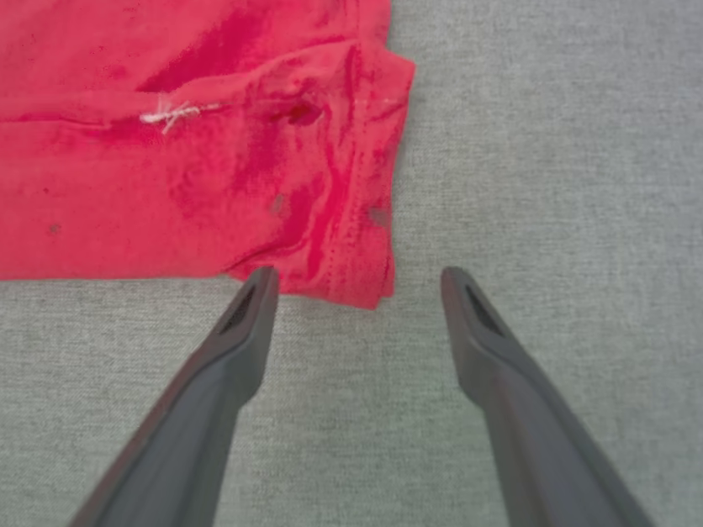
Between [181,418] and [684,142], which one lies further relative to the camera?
[684,142]

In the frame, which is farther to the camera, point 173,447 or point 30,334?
point 30,334

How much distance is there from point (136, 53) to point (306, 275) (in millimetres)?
104

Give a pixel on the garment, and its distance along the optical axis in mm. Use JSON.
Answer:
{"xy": [68, 123], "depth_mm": 145}

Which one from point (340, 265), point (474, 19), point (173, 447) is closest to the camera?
point (173, 447)

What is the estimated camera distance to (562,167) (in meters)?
0.147

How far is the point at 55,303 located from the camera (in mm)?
142

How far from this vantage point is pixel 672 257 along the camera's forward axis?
145mm

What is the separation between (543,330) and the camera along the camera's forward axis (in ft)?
0.467

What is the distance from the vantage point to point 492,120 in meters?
0.149

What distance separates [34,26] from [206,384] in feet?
0.551

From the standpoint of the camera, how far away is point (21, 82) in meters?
0.150

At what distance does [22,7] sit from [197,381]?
0.585 ft

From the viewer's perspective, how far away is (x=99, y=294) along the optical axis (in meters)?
0.142

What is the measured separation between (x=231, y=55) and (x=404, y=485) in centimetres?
16.2

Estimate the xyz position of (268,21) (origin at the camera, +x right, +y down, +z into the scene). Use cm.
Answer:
(-3.0, -8.8, 14.6)

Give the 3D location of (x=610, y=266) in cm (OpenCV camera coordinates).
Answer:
(9.1, 0.1, 14.4)

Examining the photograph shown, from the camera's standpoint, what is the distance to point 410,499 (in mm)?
138
